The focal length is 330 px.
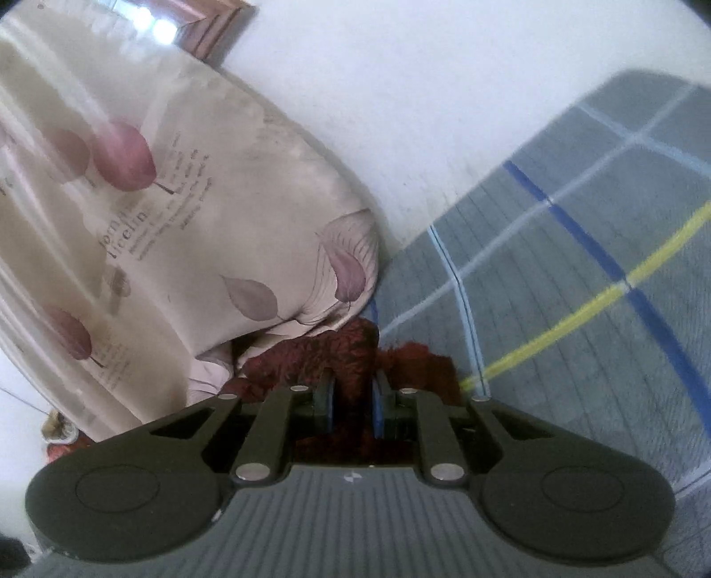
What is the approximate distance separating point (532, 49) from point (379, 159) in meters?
0.207

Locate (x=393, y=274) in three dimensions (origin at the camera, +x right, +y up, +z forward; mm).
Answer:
(51, 24, 361)

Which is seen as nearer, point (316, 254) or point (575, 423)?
point (575, 423)

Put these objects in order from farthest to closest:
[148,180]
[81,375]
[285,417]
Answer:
[81,375] > [148,180] > [285,417]

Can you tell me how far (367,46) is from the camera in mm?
250

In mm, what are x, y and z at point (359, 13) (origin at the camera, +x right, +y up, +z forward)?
(12, 270, 227)

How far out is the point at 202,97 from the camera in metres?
0.290

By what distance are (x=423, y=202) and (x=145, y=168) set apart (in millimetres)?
359

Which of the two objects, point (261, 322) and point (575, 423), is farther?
point (261, 322)

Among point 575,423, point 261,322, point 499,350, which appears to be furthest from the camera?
point 261,322

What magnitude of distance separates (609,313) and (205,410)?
18.6 centimetres

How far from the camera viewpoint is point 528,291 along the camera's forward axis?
0.194 meters

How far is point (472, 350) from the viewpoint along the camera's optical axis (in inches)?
8.14

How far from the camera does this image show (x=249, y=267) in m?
0.433

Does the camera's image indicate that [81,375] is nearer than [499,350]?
No

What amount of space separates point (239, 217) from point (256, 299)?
0.392 ft

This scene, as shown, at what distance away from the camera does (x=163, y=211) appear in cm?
37.5

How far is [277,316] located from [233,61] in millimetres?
343

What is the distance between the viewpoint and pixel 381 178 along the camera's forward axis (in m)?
0.339

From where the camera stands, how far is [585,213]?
18.0cm

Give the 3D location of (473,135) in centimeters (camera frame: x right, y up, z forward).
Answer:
(12.9, 16.3, 28.9)

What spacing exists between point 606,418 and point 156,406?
0.737 meters

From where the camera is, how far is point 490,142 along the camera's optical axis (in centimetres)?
28.8
